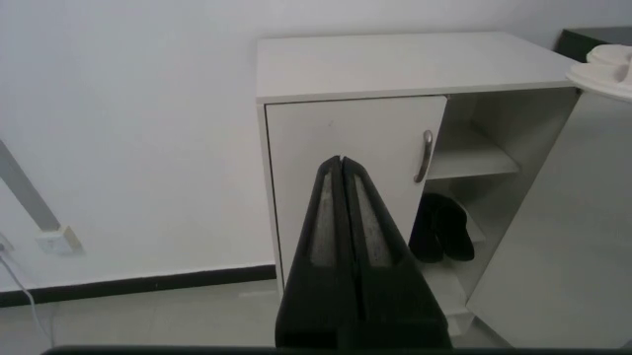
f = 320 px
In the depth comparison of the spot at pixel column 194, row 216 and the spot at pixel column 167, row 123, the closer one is the spot at pixel column 167, row 123.
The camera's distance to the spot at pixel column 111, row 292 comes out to 44.2 inches.
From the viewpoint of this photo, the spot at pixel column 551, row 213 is 25.9 inches away.
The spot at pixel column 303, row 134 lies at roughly 18.6 inches from the camera.
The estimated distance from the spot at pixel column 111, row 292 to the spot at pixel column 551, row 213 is 52.4 inches.
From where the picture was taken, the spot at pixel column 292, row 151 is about 19.1 inches away.
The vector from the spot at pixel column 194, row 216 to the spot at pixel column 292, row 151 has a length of 24.1 inches.
